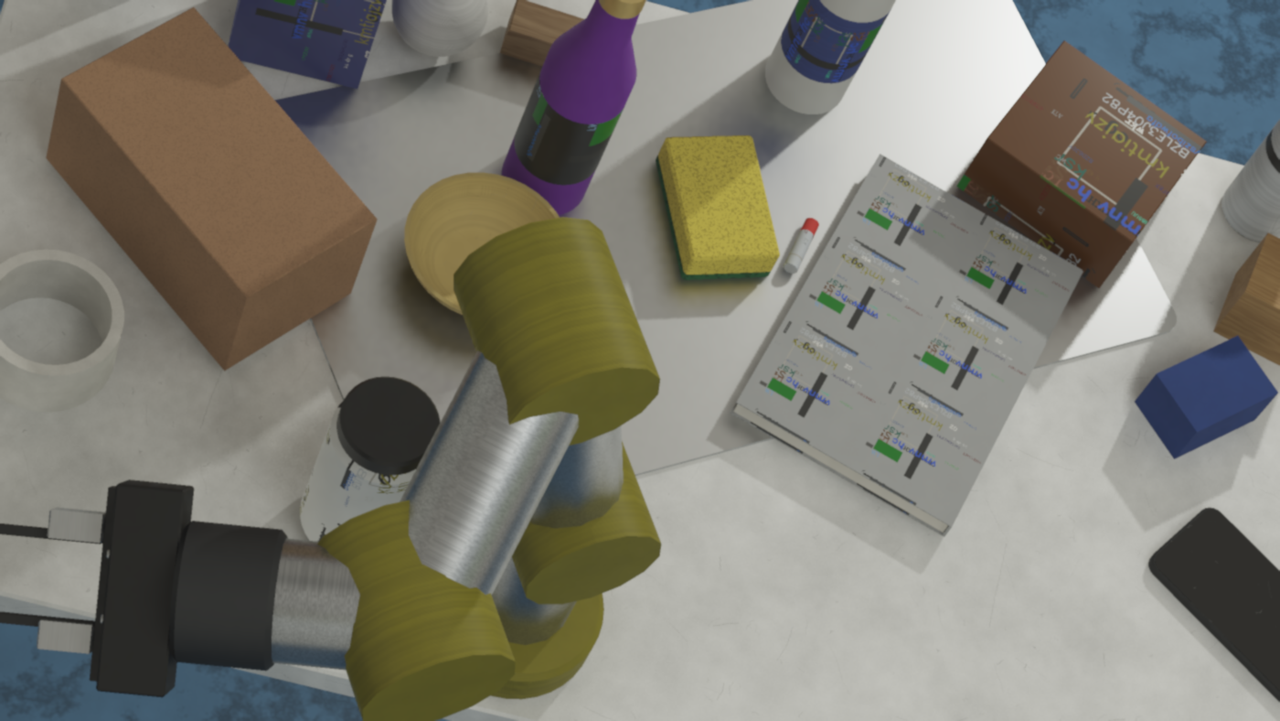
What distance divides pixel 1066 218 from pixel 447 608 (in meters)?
0.77

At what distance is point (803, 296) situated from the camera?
7.500 feet

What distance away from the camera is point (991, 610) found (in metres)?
2.22

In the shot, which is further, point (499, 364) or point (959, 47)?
point (959, 47)

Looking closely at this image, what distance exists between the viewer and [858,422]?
2.25 m

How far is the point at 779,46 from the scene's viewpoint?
2.36m

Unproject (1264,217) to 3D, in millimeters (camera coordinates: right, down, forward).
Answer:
(448, -103, 2402)

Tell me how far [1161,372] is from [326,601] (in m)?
0.78

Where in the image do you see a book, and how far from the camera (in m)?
[909, 345], 2.289 m

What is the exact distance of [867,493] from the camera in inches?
88.35

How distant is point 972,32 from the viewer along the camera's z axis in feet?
8.07

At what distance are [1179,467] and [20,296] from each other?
79.8 centimetres

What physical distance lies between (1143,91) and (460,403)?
68.54 inches

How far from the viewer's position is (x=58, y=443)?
2110mm

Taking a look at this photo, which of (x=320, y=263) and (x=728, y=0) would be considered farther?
(x=728, y=0)

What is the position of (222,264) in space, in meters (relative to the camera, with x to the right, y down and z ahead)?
(-0.260, -0.060, 2.089)

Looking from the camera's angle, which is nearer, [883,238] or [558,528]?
[558,528]

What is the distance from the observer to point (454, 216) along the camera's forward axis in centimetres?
225.3
